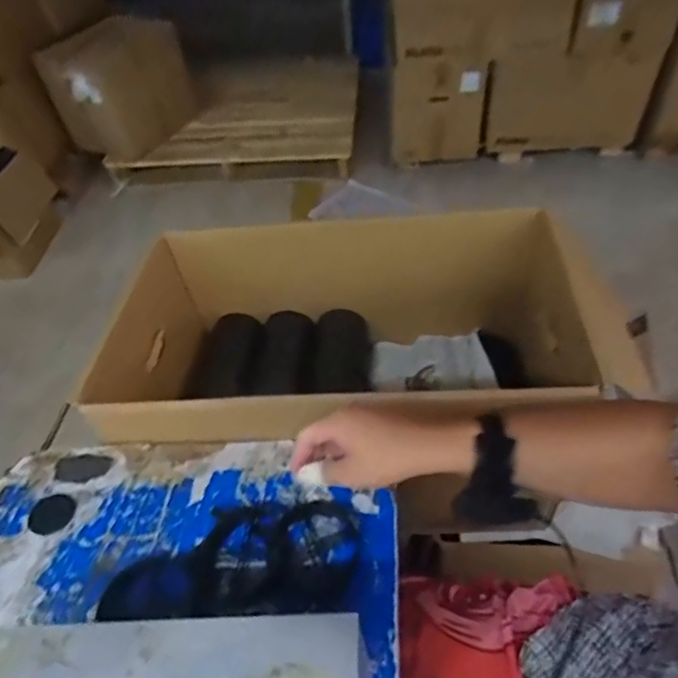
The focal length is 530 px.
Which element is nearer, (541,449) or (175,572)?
(541,449)

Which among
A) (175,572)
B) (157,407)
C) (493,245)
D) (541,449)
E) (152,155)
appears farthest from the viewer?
(152,155)

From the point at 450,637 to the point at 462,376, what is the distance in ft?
1.66

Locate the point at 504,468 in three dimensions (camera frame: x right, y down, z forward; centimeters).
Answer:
(15.0, 11.7, 46.9)

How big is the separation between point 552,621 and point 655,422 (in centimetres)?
26.1

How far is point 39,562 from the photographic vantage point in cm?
62.2

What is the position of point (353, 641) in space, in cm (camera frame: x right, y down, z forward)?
(1.1, 22.0, 38.0)

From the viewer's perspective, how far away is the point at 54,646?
15.85 inches

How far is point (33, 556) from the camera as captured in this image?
0.63 metres

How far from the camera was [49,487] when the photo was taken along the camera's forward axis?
68.6cm

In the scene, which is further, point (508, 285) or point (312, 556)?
point (508, 285)

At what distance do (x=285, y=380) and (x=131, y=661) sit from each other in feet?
2.26

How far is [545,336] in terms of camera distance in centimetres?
82.4

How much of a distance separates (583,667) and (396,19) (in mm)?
2558

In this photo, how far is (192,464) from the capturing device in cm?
69.1

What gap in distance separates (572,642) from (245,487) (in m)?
0.39

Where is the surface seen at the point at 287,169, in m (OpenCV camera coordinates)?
(-0.243, -0.812, 2.624)

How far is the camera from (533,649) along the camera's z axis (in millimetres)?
515

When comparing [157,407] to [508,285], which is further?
[508,285]

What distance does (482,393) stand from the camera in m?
0.62

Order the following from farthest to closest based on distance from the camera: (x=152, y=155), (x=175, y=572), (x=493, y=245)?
(x=152, y=155) > (x=493, y=245) > (x=175, y=572)

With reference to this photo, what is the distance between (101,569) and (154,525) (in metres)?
0.07

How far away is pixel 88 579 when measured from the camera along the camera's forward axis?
60.1 cm
